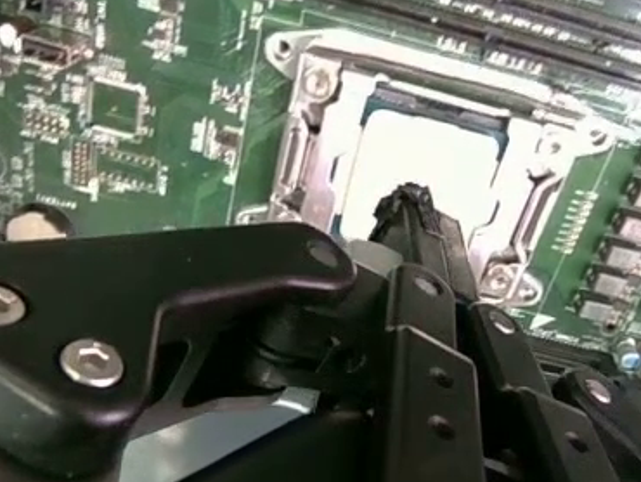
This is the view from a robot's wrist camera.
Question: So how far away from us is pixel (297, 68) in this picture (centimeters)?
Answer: It's roughly 19.9 cm from the lens.

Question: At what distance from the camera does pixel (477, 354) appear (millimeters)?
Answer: 116 mm or so.

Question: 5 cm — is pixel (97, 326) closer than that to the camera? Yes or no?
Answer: no

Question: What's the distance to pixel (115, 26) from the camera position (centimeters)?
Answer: Roughly 20.2 cm.

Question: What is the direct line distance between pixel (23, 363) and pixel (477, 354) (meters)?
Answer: Just about 0.073 m.

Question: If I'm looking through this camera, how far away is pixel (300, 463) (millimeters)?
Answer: 79 mm from the camera.

